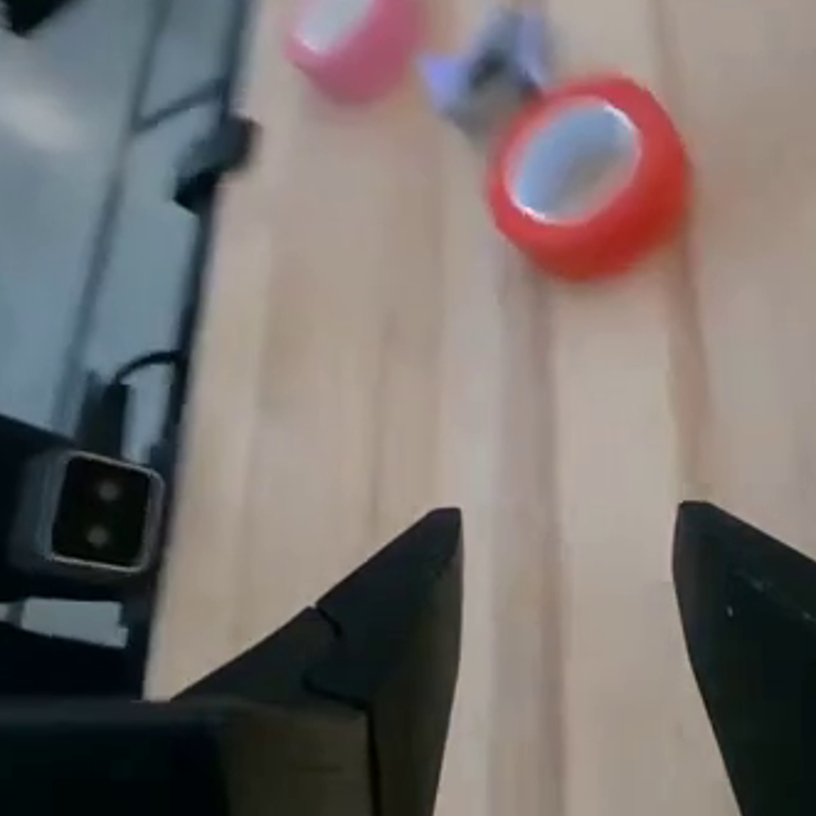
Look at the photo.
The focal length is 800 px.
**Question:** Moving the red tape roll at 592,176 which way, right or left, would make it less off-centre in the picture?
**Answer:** Left

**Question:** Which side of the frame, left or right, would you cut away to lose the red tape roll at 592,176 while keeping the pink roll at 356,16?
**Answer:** Right

